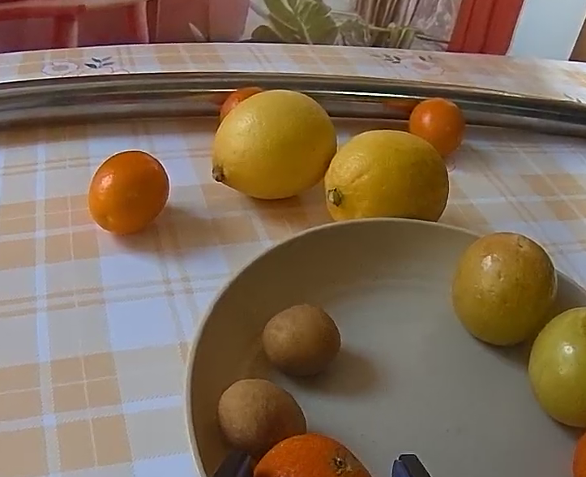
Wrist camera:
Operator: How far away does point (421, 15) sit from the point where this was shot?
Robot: 79.1 cm.
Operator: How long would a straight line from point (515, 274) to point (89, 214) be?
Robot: 19.7 cm.
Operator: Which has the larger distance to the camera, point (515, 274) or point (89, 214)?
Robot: Point (89, 214).
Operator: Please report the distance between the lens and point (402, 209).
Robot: 27.5 cm.
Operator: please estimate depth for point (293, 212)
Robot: 31.1 cm.
